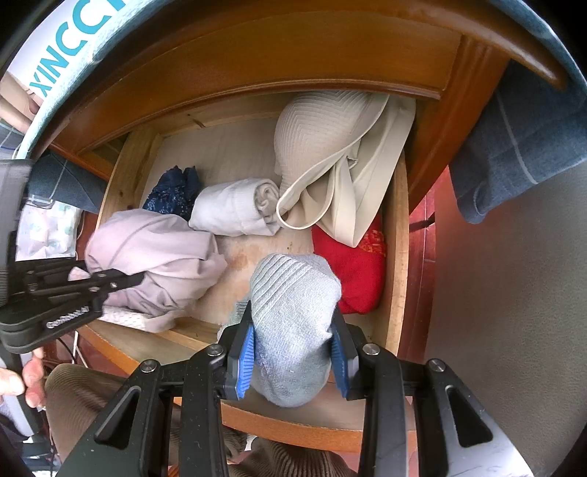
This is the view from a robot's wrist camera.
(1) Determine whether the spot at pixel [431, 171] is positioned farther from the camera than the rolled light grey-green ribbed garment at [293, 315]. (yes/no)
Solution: Yes.
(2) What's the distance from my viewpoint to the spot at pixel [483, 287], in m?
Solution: ~0.184 meters.
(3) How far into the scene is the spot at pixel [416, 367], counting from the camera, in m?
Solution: ~0.071 meters.
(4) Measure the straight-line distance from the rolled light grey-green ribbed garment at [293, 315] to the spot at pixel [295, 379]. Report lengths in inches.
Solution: ~1.3 inches.
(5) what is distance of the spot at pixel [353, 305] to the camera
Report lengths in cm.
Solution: ~16.3 centimeters.
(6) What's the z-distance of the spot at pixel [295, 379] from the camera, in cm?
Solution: ~9.6 centimeters.
